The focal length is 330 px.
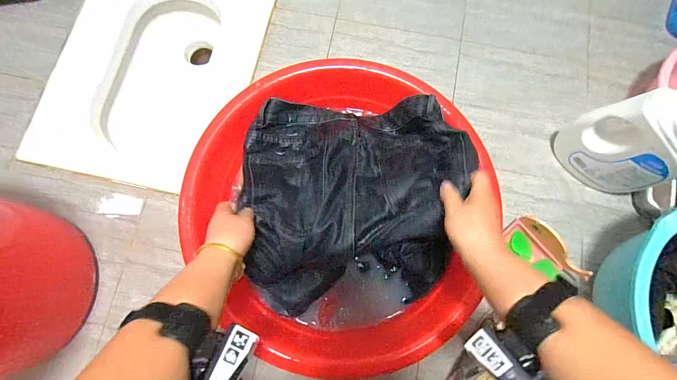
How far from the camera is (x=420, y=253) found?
51.5cm

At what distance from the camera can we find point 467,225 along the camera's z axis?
0.361 metres

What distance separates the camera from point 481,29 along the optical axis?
75.7cm

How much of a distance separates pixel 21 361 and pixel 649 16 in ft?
4.670

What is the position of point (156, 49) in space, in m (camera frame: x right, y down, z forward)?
(-0.454, -0.351, 0.820)

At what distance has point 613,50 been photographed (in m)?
0.739

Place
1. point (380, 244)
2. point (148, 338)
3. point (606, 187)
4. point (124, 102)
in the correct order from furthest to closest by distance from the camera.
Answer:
point (124, 102) > point (606, 187) > point (380, 244) > point (148, 338)

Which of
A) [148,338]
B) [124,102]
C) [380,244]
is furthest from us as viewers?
[124,102]

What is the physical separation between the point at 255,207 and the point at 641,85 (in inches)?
33.34

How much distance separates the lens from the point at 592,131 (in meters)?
0.601

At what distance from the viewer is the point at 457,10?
0.773m

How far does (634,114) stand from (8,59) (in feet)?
4.071

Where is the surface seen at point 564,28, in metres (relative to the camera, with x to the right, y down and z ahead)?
(0.518, -0.369, 0.754)

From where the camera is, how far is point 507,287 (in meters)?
0.318

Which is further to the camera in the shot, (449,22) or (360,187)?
(449,22)

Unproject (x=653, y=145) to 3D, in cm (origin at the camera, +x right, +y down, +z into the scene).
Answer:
(49.7, -7.1, 52.1)

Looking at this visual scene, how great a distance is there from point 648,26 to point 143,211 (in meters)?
1.190

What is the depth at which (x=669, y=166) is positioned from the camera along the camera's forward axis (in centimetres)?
52.8

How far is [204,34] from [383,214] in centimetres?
75.0

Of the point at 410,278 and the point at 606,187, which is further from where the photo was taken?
the point at 606,187

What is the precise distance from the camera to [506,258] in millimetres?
335

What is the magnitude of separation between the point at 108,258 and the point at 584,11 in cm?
115.3

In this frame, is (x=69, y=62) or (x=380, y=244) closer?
(x=380, y=244)
